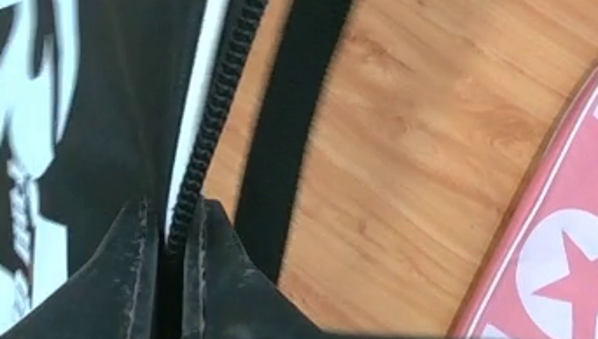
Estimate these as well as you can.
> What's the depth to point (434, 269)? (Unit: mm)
about 524 mm
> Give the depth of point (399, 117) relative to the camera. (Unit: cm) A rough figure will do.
about 54 cm
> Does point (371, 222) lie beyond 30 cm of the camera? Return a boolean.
true
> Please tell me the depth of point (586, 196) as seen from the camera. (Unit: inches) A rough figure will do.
about 22 in
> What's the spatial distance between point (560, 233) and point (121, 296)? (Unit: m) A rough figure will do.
about 0.49 m
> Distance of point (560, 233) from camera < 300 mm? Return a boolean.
false
